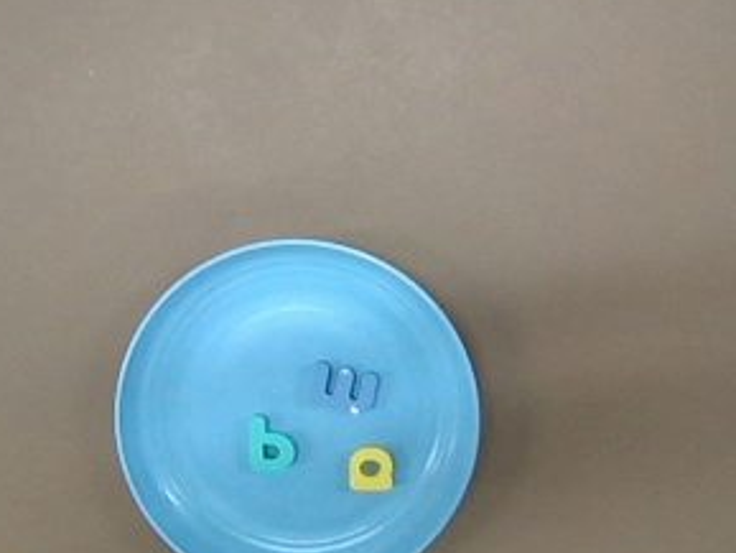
Query: In this picture, how far from the camera is the point at (360, 373)?
[A] 139 millimeters
[B] 70 millimeters
[C] 278 millimeters
[D] 555 millimeters
Result: [D] 555 millimeters
Query: In this picture, how far from the camera is the point at (559, 105)?
[A] 542 millimeters
[B] 260 millimeters
Result: [A] 542 millimeters
Query: Along the viewing direction, how far away is the point at (92, 475)?
[A] 315 millimeters
[B] 174 millimeters
[C] 1032 millimeters
[D] 570 millimeters
Result: [D] 570 millimeters
Query: please estimate depth for the point at (31, 518)
[A] 992 millimeters
[B] 574 millimeters
Result: [B] 574 millimeters
Query: Could you work out the distance between the point at (360, 373) and the point at (559, 105)?
[A] 329 millimeters
[B] 185 millimeters
Result: [B] 185 millimeters
Query: What's the distance to the point at (373, 314) from the camera position?
[A] 550 millimeters
[B] 123 millimeters
[C] 260 millimeters
Result: [A] 550 millimeters
